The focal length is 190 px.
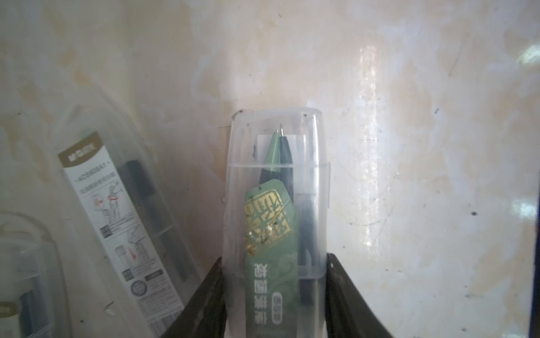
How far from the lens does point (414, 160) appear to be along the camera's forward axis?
0.095 metres

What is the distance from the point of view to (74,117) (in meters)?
0.108

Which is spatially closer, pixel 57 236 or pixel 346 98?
pixel 346 98

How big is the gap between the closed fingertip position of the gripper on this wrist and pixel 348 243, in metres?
0.042

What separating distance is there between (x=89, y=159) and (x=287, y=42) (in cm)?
10.9

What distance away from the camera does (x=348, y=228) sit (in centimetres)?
10.0

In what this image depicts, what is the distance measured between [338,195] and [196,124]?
84 mm

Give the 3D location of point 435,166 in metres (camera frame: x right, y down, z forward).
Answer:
(0.082, 0.002, 0.094)

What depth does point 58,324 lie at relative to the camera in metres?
0.113

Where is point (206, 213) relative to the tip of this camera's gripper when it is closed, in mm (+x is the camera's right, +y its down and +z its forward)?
(-37, -24, 11)

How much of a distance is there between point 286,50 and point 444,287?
14.1 cm

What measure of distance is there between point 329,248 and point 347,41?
0.099 m

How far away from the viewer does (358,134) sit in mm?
96

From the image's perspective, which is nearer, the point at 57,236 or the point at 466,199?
the point at 466,199

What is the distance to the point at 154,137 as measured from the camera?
10.5 centimetres

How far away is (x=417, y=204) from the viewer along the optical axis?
3.80 inches

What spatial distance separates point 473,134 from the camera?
9.2cm

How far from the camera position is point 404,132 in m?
0.094

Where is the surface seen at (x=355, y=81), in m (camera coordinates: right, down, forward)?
(0.041, -0.037, 0.094)

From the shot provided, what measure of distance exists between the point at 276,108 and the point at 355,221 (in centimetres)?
6.9

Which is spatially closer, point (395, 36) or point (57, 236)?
point (395, 36)

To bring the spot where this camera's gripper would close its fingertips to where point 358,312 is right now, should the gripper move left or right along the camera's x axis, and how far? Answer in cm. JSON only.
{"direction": "right", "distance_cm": 2.5}

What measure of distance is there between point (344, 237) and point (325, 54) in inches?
3.48

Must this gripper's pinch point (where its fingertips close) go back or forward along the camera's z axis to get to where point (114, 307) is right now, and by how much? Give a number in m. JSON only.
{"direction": "forward", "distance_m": 0.021}

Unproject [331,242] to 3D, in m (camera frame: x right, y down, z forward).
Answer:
(0.032, 0.041, 0.101)
